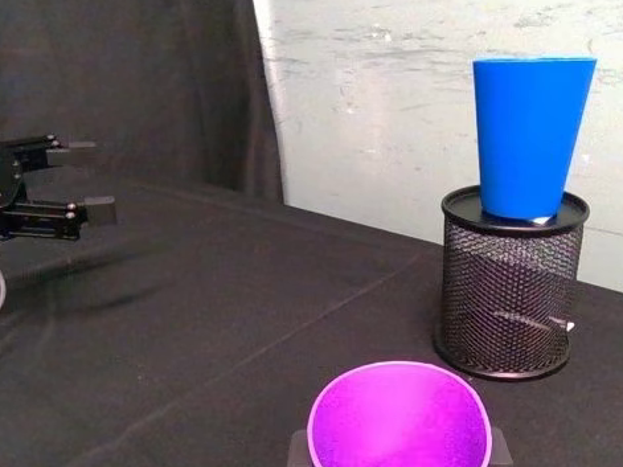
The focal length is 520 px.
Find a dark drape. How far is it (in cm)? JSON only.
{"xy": [135, 58], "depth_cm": 82.0}
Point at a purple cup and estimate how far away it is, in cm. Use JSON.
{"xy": [400, 431], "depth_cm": 17.3}
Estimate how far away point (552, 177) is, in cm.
27.7
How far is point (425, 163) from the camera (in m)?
0.82
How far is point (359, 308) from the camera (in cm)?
40.4
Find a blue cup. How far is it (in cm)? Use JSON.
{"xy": [532, 98], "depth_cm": 25.5}
